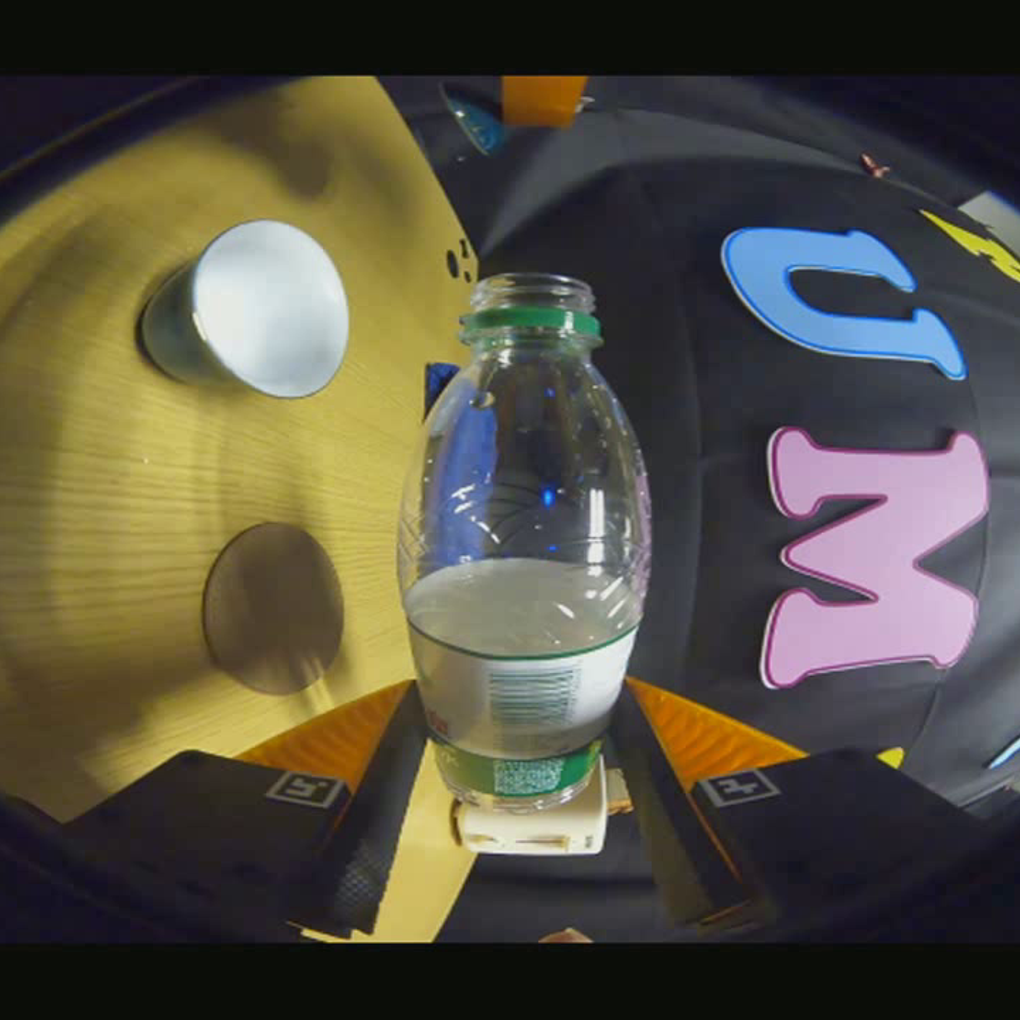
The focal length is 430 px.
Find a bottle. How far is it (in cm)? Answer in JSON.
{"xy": [524, 490], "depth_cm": 9.0}
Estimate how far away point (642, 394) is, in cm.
46.4
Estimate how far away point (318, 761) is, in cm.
8.3
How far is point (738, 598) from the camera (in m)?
0.431
